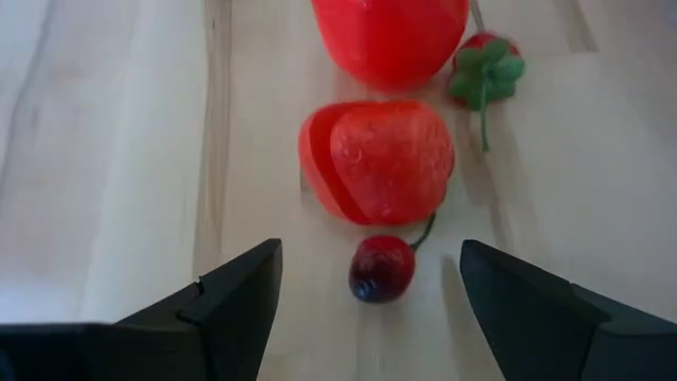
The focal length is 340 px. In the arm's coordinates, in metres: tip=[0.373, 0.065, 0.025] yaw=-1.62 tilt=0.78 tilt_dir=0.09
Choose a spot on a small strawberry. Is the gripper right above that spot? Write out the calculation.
Small strawberry: pixel (486, 70)
Going straight down, the gripper lands at: (373, 253)
Gap right in the image ≈ 0.047 m
Gap up in the image ≈ 0.070 m
Image right, in the arm's axes = (cos(yaw), sin(yaw)) = (cos(-1.62), sin(-1.62)) = (-0.049, -0.999)
Image up, in the arm's axes = (-sin(yaw), cos(yaw)) = (0.999, -0.049)
Move = gap right × image right + gap up × image up = 0.047 × (-0.049, -0.999) + 0.070 × (0.999, -0.049) = (0.068, -0.050) m
Target = tip + move = (0.373, 0.065) + (0.068, -0.050) = (0.441, 0.015) m
Distance to move = √(0.068² + (-0.050)²) = 0.084 m
Lined up (within 0.02 m)? 0.084 ≥ 0.02, so no
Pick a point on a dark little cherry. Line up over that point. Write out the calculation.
Dark little cherry: pixel (382, 268)
Going straight down, the gripper lands at: (373, 253)
Gap right in the image ≈ 0.003 m
Gap up in the image ≈ -0.005 m
Image right, in the arm's axes = (cos(yaw), sin(yaw)) = (cos(-1.62), sin(-1.62)) = (-0.049, -0.999)
Image up, in the arm's axes = (-sin(yaw), cos(yaw)) = (0.999, -0.049)
Move = gap right × image right + gap up × image up = 0.003 × (-0.049, -0.999) + (-0.005) × (0.999, -0.049) = (-0.005, -0.003) m
Target = tip + move = (0.373, 0.065) + (-0.005, -0.003) = (0.368, 0.062) m
Distance to move = √((-0.005)² + (-0.003)²) = 0.006 m
Lined up before the move (within 0.02 m)? 0.006 < 0.02, so yes
